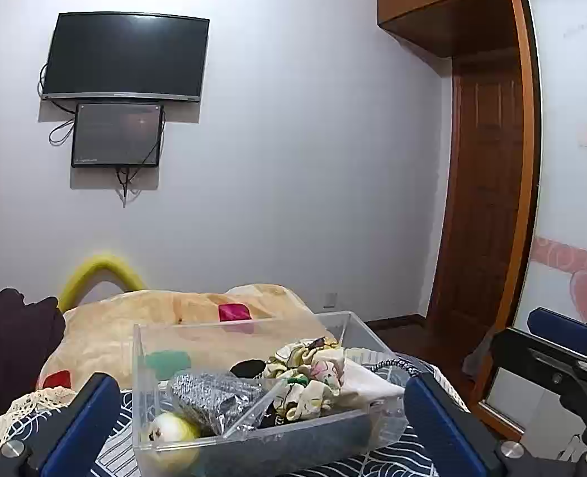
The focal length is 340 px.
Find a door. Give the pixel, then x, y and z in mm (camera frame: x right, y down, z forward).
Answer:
(480, 208), at (1231, -224, 2026)

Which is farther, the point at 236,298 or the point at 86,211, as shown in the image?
the point at 86,211

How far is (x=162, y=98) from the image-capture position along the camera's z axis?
1367 millimetres

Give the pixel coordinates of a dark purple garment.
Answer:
(5, 341)

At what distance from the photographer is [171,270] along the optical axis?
1590 mm

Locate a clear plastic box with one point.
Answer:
(341,434)

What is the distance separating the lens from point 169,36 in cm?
131.4

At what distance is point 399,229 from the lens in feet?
7.351

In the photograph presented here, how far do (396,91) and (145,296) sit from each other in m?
1.966

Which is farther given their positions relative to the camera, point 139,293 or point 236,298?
point 236,298

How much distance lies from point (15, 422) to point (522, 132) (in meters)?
2.421

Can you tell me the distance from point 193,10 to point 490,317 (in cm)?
240.6

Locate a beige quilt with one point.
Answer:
[173,320]

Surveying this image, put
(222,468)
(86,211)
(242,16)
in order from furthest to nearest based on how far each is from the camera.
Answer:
(242,16) > (86,211) > (222,468)

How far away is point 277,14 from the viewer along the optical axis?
5.211 feet

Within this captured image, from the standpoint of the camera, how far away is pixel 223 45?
1.500m

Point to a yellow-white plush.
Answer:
(173,434)

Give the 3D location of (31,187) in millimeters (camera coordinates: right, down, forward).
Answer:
(-1151, -267, 1196)

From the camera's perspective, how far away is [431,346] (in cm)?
212.7

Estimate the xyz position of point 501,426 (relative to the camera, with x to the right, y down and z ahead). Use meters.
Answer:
(0.959, 0.791, 1.159)

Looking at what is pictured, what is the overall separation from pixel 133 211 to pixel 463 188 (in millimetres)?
2043

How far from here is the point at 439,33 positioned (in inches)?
71.59
